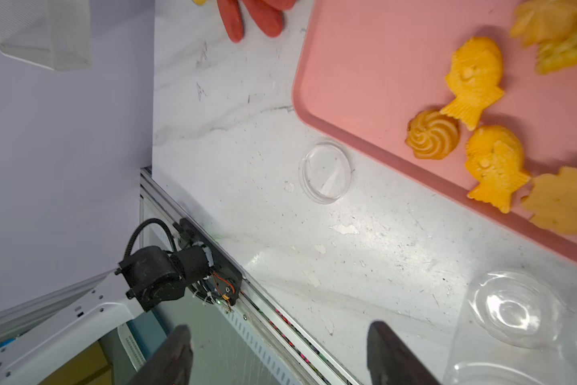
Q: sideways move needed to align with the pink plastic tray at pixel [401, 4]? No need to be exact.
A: 11 cm right
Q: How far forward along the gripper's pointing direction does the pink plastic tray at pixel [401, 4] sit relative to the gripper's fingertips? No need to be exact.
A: 22 cm
